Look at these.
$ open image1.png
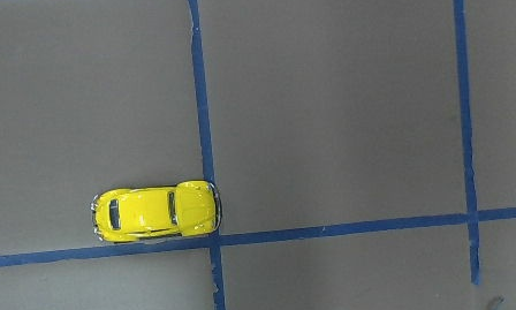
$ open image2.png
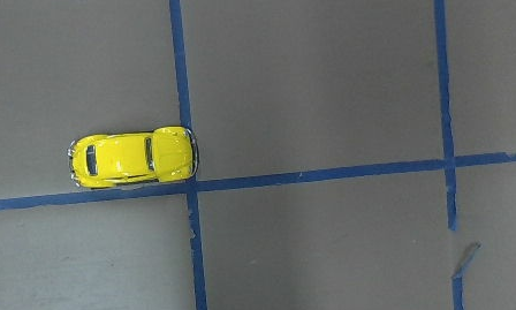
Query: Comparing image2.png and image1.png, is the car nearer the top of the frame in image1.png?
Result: No
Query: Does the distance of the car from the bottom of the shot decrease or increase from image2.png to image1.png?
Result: Decrease
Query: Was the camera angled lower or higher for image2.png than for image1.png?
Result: Lower
